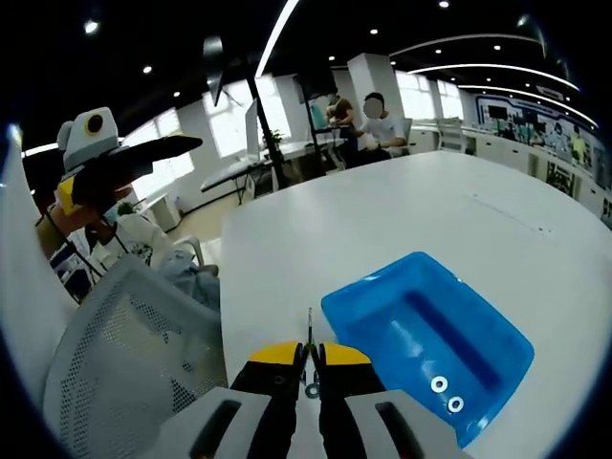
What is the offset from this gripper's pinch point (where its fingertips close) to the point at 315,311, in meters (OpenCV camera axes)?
(0.003, 0.016, 0.104)

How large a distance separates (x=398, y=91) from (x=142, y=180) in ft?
18.114

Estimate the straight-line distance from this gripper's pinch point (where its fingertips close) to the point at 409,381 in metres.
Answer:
0.099

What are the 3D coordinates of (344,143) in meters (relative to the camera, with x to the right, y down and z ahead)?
(0.423, -1.187, 2.144)

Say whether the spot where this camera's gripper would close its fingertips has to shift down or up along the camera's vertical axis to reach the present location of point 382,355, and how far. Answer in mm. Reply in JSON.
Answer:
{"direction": "down", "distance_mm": 41}

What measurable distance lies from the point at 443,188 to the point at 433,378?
0.480 metres

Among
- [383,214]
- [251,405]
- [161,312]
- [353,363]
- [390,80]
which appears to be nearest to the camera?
[251,405]

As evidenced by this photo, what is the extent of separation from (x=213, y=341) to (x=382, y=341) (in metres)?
0.199

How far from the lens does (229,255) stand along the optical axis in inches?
15.26

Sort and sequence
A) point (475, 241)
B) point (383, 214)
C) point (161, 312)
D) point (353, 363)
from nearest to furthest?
point (353, 363) → point (161, 312) → point (475, 241) → point (383, 214)

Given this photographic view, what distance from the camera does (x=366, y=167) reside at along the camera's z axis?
727 millimetres

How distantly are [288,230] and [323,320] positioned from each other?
240 mm

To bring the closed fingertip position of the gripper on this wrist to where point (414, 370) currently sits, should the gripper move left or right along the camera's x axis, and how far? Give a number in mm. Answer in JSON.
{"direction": "right", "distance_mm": 89}

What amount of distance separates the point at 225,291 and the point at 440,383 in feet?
1.011

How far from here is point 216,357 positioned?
0.656ft

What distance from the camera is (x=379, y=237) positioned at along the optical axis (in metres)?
0.322

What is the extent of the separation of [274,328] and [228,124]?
13.849 feet

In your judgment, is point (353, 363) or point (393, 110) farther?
point (393, 110)

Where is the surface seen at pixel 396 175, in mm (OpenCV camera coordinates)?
(284, -225, 585)

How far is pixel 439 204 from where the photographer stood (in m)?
0.372

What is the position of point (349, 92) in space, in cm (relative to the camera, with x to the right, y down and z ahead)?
(91.5, -342.6, 352.7)

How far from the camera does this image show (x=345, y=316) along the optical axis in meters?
0.189

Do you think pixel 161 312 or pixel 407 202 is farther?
pixel 407 202

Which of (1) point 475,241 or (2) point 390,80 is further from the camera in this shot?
(2) point 390,80

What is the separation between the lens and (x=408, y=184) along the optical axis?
50.3 cm

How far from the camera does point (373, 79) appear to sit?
2.587 metres

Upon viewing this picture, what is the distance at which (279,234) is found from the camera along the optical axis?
411 millimetres
